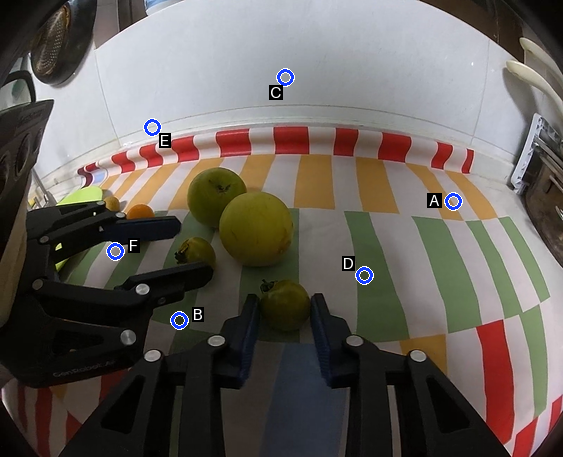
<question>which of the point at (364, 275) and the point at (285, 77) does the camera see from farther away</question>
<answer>the point at (285, 77)</answer>
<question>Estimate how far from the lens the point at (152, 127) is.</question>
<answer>26.0 centimeters</answer>
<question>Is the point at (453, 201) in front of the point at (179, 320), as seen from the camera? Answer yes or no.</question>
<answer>no</answer>
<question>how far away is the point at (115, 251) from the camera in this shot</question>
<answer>17.2 centimeters</answer>
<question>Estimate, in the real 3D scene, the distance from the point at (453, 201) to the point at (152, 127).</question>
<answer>43.4 centimeters</answer>
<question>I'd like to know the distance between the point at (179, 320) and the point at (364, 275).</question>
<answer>13.0 centimeters</answer>
